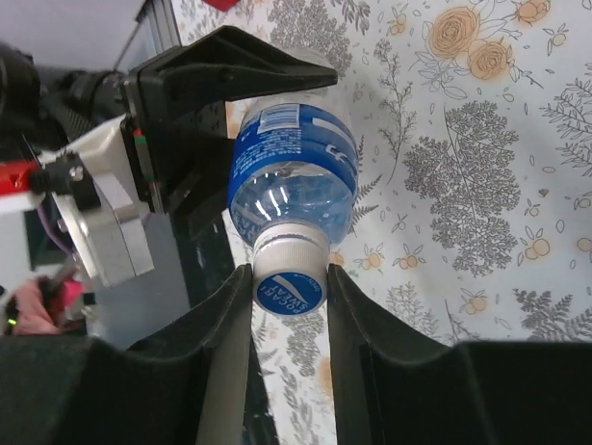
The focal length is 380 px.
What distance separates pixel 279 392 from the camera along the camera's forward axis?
0.427m

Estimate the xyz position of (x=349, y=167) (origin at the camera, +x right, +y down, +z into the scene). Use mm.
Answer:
(24, -25, 170)

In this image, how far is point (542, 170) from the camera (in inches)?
10.10

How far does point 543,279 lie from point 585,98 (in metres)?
0.121

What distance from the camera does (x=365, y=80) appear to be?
35.6cm

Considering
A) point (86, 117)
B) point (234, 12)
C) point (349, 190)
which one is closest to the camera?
point (349, 190)

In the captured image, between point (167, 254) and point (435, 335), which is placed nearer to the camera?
point (435, 335)

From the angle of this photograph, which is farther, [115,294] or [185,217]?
[115,294]

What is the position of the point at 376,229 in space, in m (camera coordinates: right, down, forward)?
(0.074, 0.007, 0.345)

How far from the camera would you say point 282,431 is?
424 millimetres

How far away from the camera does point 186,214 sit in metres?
0.222

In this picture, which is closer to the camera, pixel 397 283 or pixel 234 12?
pixel 397 283

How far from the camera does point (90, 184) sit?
5.92 inches

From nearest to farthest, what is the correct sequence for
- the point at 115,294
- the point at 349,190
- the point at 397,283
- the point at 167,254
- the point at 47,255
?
the point at 349,190
the point at 397,283
the point at 167,254
the point at 115,294
the point at 47,255

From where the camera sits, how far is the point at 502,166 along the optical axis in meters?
0.274

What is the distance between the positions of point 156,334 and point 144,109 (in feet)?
0.443

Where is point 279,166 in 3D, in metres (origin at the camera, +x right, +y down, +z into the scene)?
(-0.007, -0.023, 0.157)

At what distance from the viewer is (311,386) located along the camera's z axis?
0.396 m

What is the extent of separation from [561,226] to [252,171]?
0.215 metres

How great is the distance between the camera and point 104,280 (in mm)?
170

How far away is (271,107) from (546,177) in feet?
0.641

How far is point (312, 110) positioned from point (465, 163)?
165mm

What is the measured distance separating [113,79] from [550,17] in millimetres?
288
